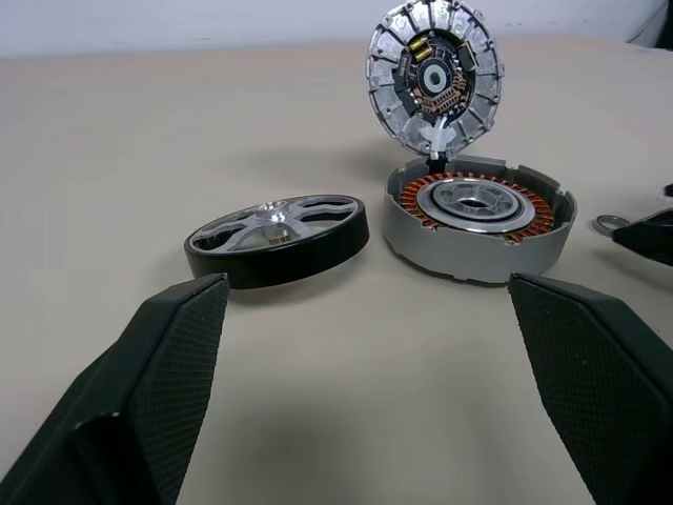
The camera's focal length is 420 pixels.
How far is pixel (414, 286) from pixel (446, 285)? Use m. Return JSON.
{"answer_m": 0.015}

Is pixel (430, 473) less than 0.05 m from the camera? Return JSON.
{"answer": false}

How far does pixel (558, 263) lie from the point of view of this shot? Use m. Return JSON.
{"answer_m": 0.203}

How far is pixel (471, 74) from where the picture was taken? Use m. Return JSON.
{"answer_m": 0.249}

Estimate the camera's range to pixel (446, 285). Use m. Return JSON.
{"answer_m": 0.188}

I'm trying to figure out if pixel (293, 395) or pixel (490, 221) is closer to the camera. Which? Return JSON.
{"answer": "pixel (293, 395)"}

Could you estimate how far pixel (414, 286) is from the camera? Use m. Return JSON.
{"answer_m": 0.185}

